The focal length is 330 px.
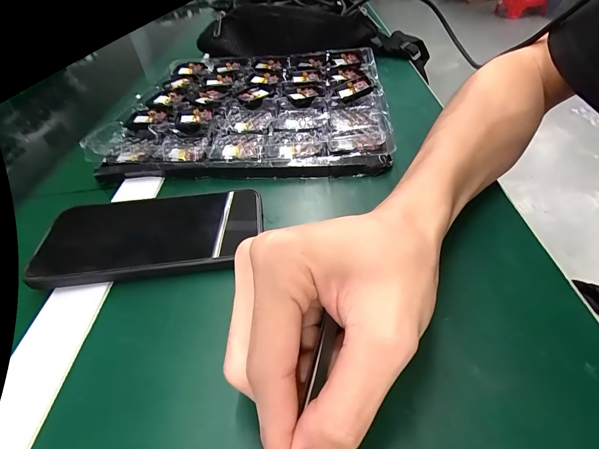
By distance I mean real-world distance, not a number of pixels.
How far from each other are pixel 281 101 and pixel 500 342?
30.8cm

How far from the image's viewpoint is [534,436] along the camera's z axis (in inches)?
6.02

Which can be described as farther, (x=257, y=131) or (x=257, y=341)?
(x=257, y=131)

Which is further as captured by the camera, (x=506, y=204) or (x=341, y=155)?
(x=341, y=155)

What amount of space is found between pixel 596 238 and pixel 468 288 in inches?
52.70

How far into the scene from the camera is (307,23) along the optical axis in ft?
1.513

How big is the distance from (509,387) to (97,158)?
36.5 cm

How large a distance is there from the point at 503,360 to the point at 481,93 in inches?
7.96

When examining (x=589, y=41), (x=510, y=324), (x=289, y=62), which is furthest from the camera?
(x=289, y=62)

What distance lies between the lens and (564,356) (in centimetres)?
17.5

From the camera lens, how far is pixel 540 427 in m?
0.155

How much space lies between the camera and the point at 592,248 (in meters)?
1.152

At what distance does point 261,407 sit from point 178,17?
2.571 m

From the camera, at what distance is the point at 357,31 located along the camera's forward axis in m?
0.505

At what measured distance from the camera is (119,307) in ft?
0.715

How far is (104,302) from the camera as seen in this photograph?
0.727 ft

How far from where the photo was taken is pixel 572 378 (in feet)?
0.550

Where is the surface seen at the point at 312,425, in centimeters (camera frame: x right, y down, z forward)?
(0.5, 7.5, 12.3)

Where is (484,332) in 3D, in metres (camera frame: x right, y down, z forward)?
(0.104, 0.060, 0.186)

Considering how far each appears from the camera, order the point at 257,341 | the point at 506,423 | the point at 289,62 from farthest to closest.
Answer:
the point at 289,62, the point at 506,423, the point at 257,341

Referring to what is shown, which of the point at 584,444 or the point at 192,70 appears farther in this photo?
the point at 192,70

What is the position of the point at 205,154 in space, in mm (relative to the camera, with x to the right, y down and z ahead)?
(-89, -67, 316)

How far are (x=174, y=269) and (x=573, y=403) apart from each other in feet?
0.766
